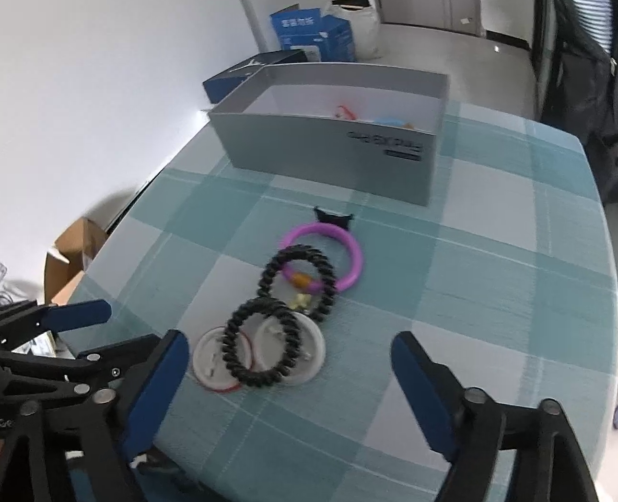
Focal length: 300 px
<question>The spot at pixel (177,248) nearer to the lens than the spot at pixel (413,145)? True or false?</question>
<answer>False</answer>
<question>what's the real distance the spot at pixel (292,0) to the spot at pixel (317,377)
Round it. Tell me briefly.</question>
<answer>Roughly 168 centimetres.</answer>
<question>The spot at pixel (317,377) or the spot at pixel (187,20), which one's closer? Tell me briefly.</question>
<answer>the spot at pixel (317,377)</answer>
